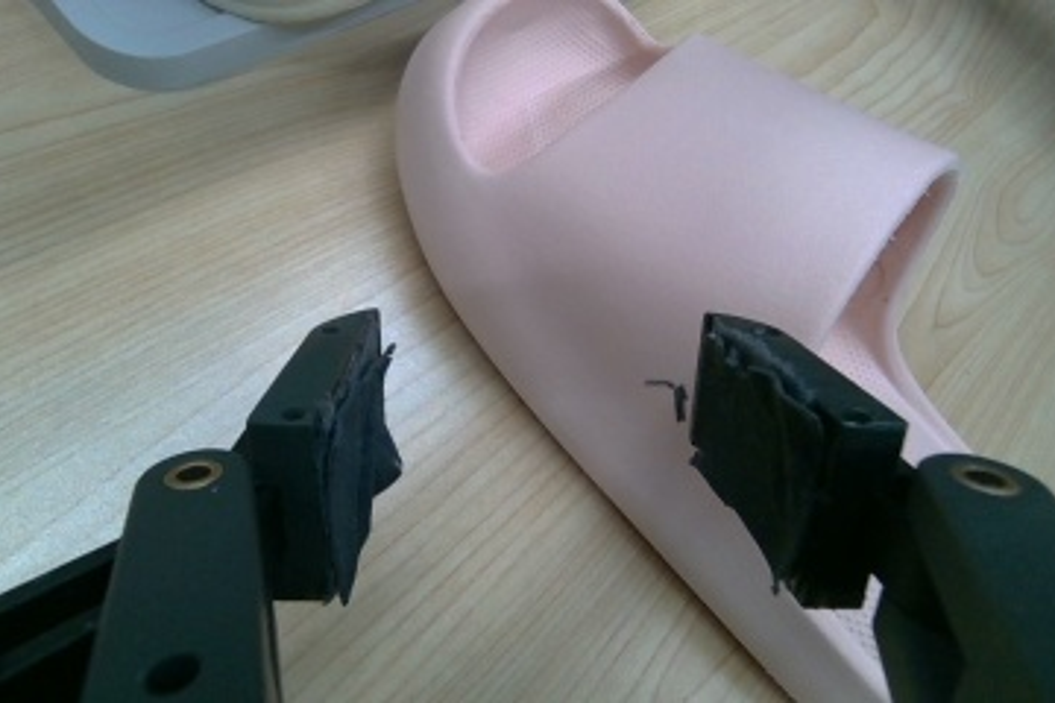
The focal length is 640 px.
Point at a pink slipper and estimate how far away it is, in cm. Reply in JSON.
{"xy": [649, 188], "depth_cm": 14.3}
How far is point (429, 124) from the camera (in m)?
0.163
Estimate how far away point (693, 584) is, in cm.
16.3
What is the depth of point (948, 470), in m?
0.068
